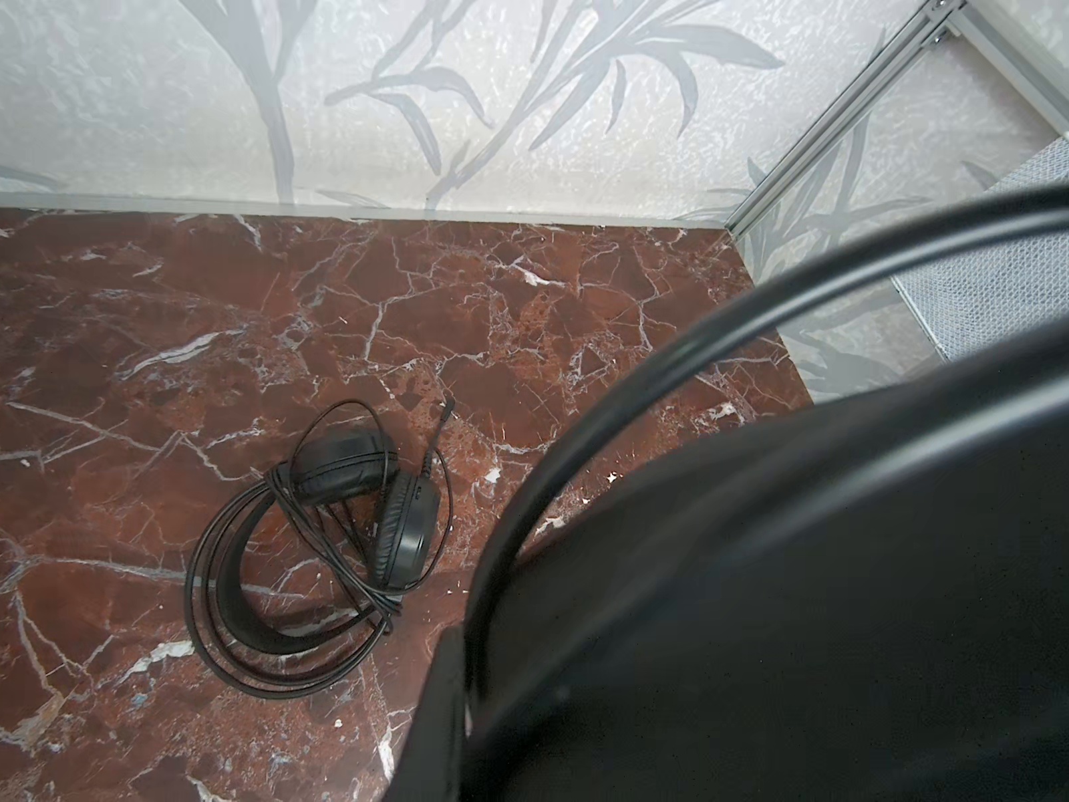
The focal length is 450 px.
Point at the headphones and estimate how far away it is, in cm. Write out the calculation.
Pixel: (340, 466)
Endpoints: (266, 473), (400, 598)
Size in pixels = sqrt((400 - 266)**2 + (598 - 473)**2) = 183 px
True size ~ 15.8 cm
Depth = focal length * true size / size in pixels = 450 * 15.8 / 183 = 38.9 cm
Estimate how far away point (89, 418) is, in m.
0.447
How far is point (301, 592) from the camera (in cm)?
43.8
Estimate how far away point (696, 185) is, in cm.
79.0
